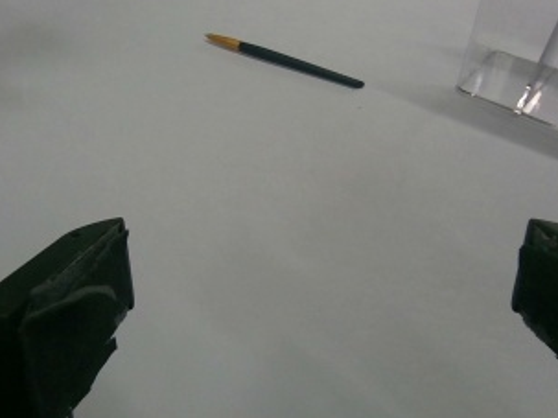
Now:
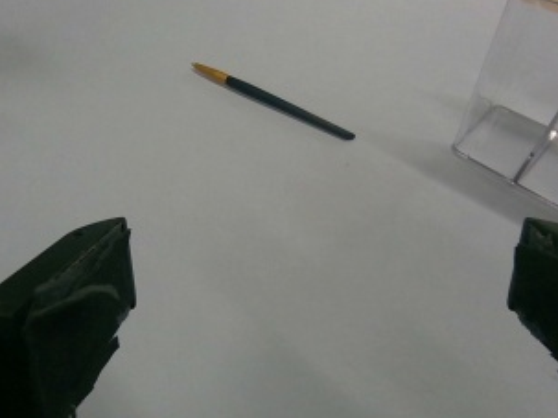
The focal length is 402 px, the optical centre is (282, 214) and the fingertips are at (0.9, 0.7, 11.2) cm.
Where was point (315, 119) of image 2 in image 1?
[325, 72]
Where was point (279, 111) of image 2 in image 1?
[290, 69]
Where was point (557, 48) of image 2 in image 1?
out of view
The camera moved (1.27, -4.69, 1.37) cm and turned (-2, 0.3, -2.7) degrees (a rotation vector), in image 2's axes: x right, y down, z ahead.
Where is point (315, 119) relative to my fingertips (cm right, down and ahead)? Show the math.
In image 1: (325, 72)
Lens distortion: small
Corrected for the turn = (325, 72) rotated by (2, -0.3, 2.7) degrees = (330, 58)
Disparity in y = 58 - 119 = -61 px
Pixels from centre = 58 - 214 = -156 px
Depth = (focal length × move down - pixels from centre × move ahead) / disparity = (402 × (-4.69) - (-156) × 1.37) / (-61) = (-1885.38 - (-213.72)) / (-61) = -1671.66 / (-61) = 27.4 cm
Right of the camera = (x - centre x) × depth / focal length = (315 - 282) × 27.4 / 402 = 2.2 cm
Down from the camera = (y - centre y) × depth / focal length = (119 - 214) × 27.4 / 402 = -6.5 cm
From the fingertips = (right, down, depth) - fingertips = (2.2, -6.5, 27.4) - (0.9, 0.7, 11.2) = (1.3, -7.2, 16.2) cm
Between the fingers? no
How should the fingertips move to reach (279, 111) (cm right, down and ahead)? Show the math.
In image 1: (290, 69)
Lens distortion: small
Corrected for the turn = (290, 69) rotated by (2, -0.3, 2.7) degrees = (295, 53)
Disparity in y = 53 - 111 = -58 px
Pixels from centre = 53 - 214 = -161 px
Depth = (focal length × move down - pixels from centre × move ahead) / disparity = (402 × (-4.69) - (-161) × 1.37) / (-58) = (-1885.38 - (-220.57)) / (-58) = -1664.81 / (-58) = 28.7 cm
Right of the camera = (x - centre x) × depth / focal length = (279 - 282) × 28.7 / 402 = -0.2 cm
Down from the camera = (y - centre y) × depth / focal length = (111 - 214) × 28.7 / 402 = -7.4 cm
From the fingertips = (right, down, depth) - fingertips = (-0.2, -7.4, 28.7) - (0.9, 0.7, 11.2) = (-1.1, -8.1, 17.5) cm
Between the fingers? no
